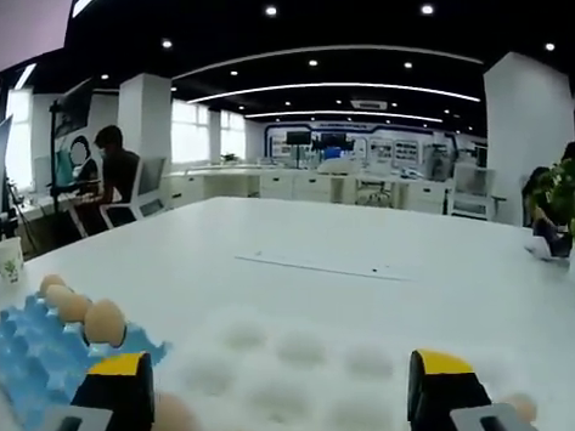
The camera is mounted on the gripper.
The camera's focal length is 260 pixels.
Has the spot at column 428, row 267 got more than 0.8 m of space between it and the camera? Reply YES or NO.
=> NO
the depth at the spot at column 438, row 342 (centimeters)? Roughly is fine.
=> 21 cm
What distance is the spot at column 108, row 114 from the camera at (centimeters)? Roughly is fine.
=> 400 cm
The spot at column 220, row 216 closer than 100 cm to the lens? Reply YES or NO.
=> YES
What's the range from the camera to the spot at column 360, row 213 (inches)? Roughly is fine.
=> 32 in
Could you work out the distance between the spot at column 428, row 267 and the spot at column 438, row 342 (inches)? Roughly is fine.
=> 8 in
